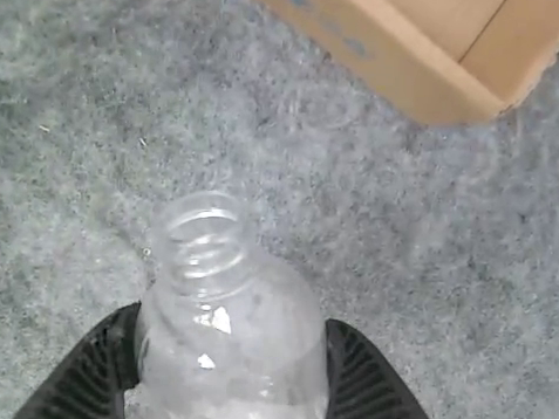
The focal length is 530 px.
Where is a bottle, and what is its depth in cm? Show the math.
Location: (230, 335)
Edges: (137, 358), (325, 358)
Size in the image = 325 − 137 = 188 px
Real size ≈ 4.5 cm
Depth = focal length × real size / size in the image = 530 × 4.5 / 188 = 12.7 cm
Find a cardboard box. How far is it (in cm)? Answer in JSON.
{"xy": [454, 40], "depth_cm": 17.9}
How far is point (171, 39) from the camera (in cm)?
17.5
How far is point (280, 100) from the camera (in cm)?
18.1
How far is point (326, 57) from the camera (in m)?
0.179
